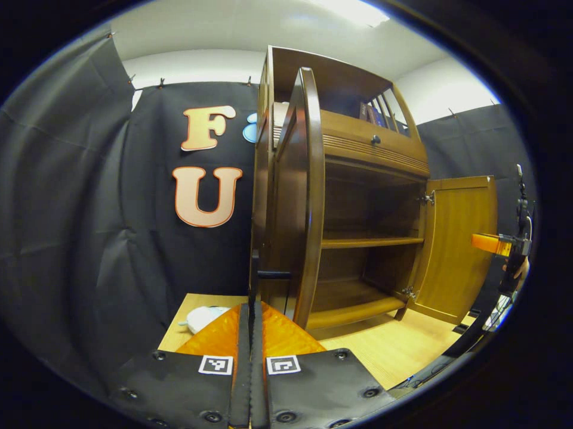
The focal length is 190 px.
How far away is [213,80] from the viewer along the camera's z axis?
2.694 ft

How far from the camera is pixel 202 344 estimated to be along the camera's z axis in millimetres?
71

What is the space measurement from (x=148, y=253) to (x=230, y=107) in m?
0.914

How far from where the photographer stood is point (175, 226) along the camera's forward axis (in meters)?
0.743

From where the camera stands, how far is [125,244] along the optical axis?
0.573m

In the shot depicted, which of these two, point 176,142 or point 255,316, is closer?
point 255,316

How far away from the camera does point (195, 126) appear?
0.743 metres

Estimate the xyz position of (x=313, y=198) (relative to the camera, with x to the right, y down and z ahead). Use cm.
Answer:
(2.5, -1.6, 16.9)

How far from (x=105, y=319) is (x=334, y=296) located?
928 millimetres

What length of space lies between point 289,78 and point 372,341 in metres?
1.198

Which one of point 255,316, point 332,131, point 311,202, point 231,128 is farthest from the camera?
point 231,128

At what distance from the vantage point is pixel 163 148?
27.61 inches

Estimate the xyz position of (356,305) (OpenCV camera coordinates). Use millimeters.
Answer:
(269, 365, 585)

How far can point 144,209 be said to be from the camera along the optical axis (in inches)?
26.62

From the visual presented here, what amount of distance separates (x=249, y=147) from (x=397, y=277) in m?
0.895

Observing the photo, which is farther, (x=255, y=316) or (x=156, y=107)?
(x=156, y=107)

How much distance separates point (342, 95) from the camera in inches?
29.39

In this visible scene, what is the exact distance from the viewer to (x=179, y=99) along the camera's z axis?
2.379ft

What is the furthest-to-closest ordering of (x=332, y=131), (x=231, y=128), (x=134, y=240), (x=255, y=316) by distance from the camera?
(x=231, y=128)
(x=134, y=240)
(x=332, y=131)
(x=255, y=316)

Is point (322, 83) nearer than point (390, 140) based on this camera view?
No

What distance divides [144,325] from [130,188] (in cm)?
74.2

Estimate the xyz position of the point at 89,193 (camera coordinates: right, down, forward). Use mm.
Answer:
(-696, -96, 403)

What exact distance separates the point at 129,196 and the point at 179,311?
1.931ft
